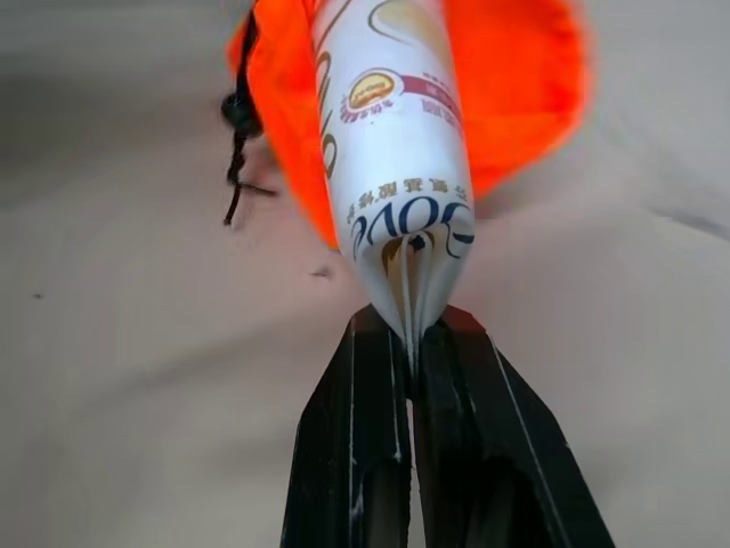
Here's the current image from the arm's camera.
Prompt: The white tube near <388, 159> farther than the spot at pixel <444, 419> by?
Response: 2.2 cm

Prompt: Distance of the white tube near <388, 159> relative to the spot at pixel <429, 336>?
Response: 3.4 cm

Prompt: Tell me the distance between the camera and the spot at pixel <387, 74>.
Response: 10.2 cm

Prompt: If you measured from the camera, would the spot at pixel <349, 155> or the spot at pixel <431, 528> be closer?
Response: The spot at pixel <431, 528>

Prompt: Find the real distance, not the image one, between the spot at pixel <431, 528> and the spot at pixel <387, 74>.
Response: 9.1 cm

